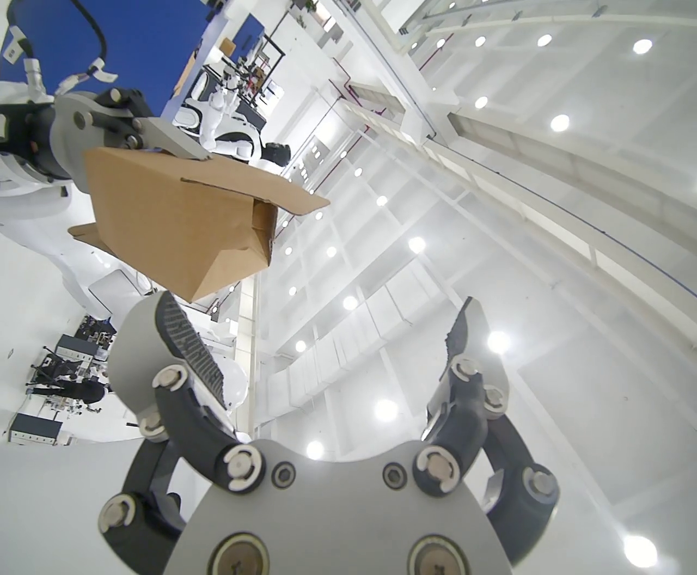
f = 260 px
Operator: Where along the depth axis is the surface at (x=337, y=51), counting from the camera?
A) 3.15 m B) 15.05 m C) 1.44 m D) 6.88 m
Robot: D
Operator: Depth of the surface at (x=312, y=72) from the viewer?
A) 7.10 m B) 10.07 m
Robot: A
Operator: Is the surface at (x=118, y=246) at less than 0.4 m from the camera?
A) No B) Yes
Robot: B
Operator: Who is nearer to the camera, the surface at (x=593, y=352) or the surface at (x=537, y=24)?
A) the surface at (x=593, y=352) B) the surface at (x=537, y=24)
Robot: A
Operator: closer to camera: the surface at (x=277, y=393) or the surface at (x=185, y=166)?
A) the surface at (x=277, y=393) B) the surface at (x=185, y=166)
Robot: B
